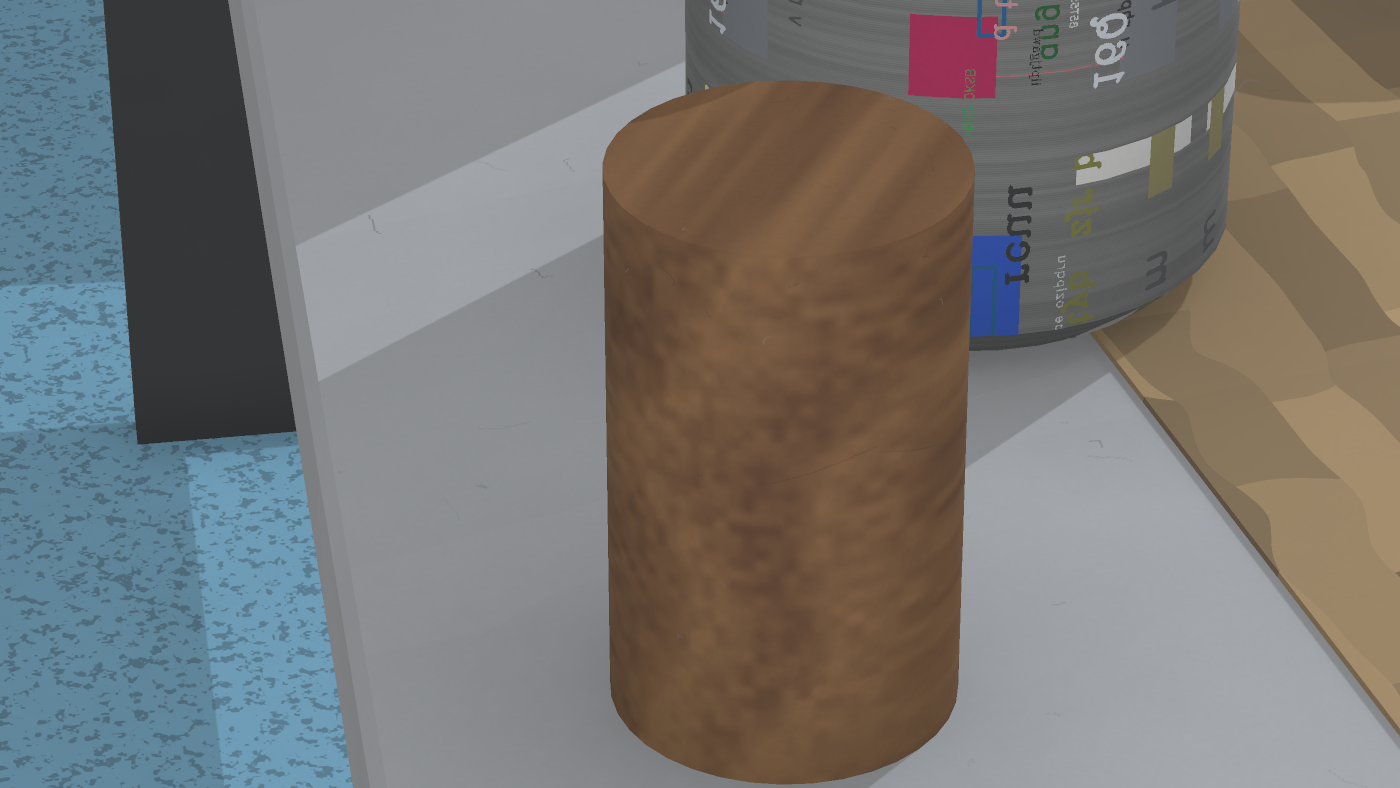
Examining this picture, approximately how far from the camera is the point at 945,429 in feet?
1.884

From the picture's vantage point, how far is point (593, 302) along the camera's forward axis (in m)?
0.695

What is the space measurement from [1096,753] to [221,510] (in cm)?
141.2

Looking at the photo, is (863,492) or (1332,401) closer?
(863,492)

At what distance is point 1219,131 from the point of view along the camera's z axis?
68.2 cm

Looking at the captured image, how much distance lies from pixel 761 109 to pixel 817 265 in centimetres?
3.8

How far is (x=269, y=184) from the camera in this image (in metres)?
0.737

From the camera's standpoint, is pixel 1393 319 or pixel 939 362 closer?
pixel 939 362

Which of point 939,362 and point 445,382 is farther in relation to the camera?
point 445,382

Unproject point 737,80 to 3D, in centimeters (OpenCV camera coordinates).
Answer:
(0.5, -4.6, 67.0)

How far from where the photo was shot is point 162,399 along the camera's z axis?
202.0 cm

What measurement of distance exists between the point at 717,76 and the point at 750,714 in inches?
4.96

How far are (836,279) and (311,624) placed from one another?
1.372 m

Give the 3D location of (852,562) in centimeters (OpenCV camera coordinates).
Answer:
(1.9, 2.1, 57.3)

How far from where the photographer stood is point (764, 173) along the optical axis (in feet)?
1.860

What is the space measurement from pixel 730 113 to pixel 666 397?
40 millimetres

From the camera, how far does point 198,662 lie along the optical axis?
1.884 meters

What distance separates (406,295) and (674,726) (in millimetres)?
128

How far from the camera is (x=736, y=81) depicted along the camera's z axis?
2.198 feet

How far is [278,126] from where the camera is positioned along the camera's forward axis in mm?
744

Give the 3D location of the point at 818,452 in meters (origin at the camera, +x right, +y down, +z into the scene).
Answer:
(0.014, 0.007, 0.563)
